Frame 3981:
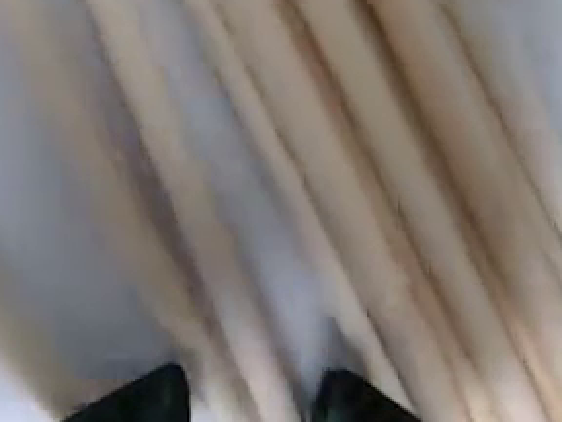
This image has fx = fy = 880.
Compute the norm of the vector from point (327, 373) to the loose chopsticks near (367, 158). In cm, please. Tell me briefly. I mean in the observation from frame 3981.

~3.4 centimeters

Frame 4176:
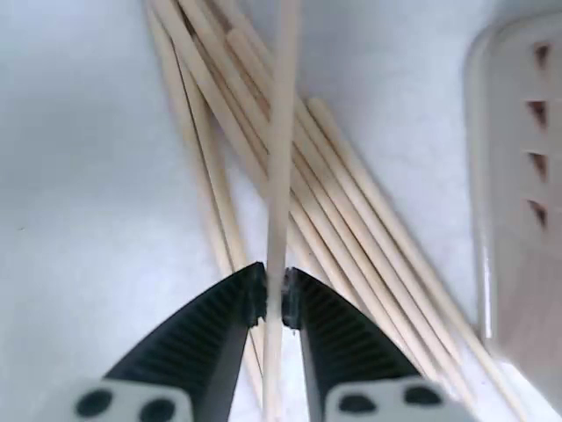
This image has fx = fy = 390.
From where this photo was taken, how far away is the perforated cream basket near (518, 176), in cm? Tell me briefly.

Estimated at 13.7 centimeters.

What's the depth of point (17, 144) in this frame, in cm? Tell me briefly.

About 13.9 centimeters.

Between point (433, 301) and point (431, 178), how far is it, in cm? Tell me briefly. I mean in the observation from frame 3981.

I get 2.0 centimeters.

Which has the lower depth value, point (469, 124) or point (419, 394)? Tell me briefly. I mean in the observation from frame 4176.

Point (419, 394) sits closer.

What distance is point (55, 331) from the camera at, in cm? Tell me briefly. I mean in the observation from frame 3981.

Roughly 12.9 centimeters from the viewpoint.

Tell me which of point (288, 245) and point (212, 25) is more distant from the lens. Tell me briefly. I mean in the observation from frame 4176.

Probably point (288, 245).

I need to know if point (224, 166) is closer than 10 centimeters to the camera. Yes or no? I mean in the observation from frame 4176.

No.

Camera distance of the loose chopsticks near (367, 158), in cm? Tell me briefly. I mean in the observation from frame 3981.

Roughly 13.0 centimeters from the viewpoint.

